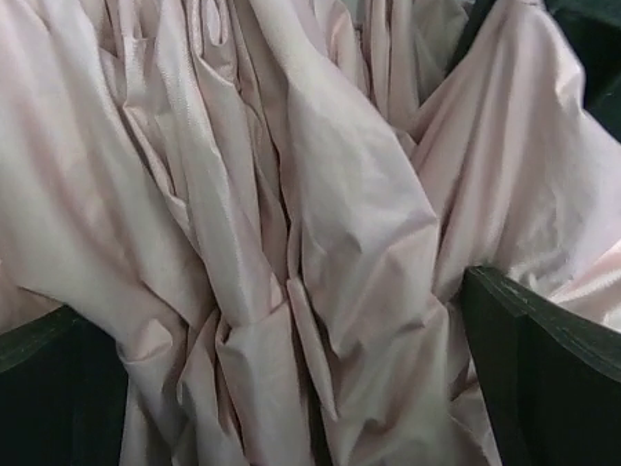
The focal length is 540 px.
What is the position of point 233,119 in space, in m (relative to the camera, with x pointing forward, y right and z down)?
(0.106, -0.015, -0.022)

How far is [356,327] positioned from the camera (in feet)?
0.357

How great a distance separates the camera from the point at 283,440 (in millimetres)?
110

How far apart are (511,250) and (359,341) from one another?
0.041 meters

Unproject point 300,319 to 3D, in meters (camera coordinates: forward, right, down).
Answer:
(0.111, -0.002, 0.017)

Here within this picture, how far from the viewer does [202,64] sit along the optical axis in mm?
105

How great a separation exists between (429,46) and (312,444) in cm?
11.2

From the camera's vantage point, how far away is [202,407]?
0.348 ft

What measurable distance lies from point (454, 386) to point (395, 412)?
0.71 inches

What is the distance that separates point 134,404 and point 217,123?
6.1cm

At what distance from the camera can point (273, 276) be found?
0.111 metres

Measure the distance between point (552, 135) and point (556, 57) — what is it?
0.053 ft

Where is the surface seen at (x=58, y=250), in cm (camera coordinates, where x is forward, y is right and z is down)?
(10.5, -4.8, 0.3)

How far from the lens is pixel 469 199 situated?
0.118m

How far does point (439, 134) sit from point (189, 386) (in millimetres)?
76

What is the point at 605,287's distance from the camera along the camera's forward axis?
0.124 meters

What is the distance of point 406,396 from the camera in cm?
11.1

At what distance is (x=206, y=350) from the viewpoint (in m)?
0.109
